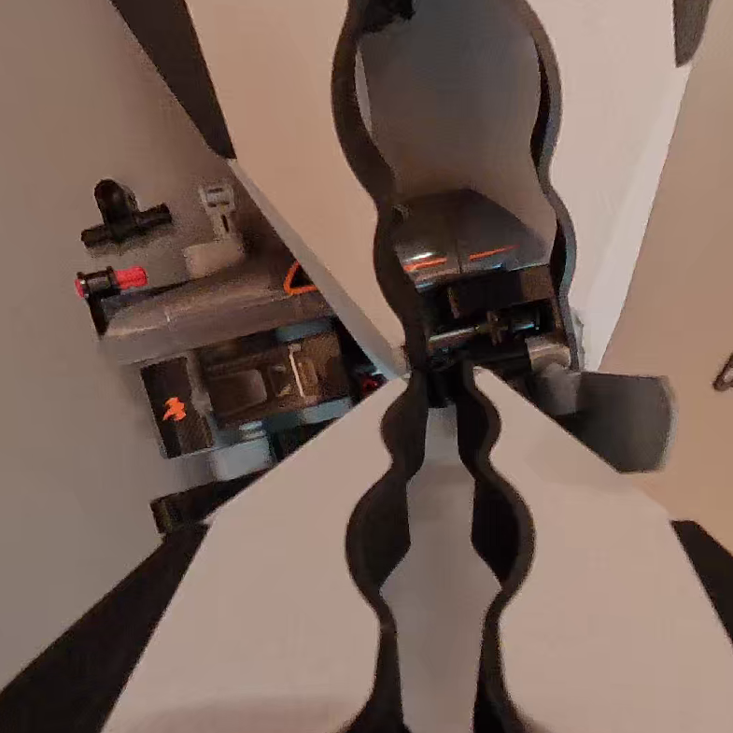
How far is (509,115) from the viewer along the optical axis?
0.206 m

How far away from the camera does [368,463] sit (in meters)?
0.104

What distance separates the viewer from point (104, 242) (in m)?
0.215

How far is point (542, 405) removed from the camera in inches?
5.56

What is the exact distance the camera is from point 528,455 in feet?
0.343

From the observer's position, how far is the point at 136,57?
8.60 inches
